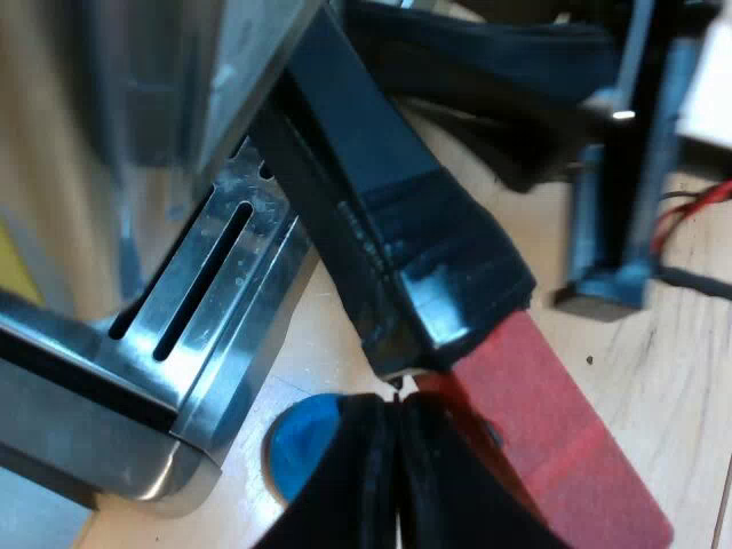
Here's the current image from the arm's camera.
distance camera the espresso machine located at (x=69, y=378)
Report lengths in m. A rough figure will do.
Maybe 0.22 metres.
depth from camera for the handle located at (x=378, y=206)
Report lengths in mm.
Depth: 109 millimetres.
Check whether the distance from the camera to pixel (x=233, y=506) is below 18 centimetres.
no
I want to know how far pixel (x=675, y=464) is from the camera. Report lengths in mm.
347 millimetres, roughly.
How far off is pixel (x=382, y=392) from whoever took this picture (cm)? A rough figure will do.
Estimated at 31 centimetres.
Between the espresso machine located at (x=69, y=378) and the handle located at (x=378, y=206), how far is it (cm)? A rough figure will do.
I'd say 15 centimetres.
